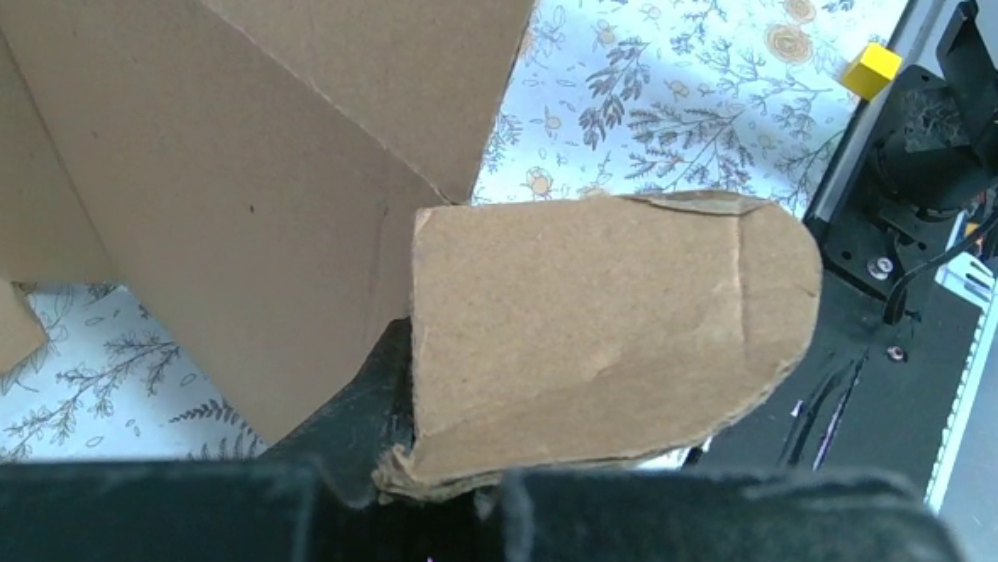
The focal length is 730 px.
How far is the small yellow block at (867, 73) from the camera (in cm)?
48.2
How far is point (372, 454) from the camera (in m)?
0.079
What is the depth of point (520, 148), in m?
0.463
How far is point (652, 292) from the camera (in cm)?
9.0
